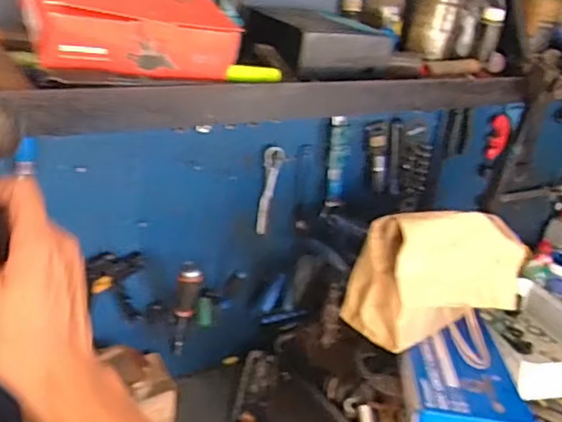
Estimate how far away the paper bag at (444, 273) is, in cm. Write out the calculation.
Edge pixels: (346, 285), (518, 285)
True size ≈ 29.1 cm
Size in the image = 518 − 346 = 172 px
Focal length ≈ 590 px
Distance from the camera = focal length × true size ÷ size in the image = 590 × 29.1 ÷ 172 = 99.8 cm
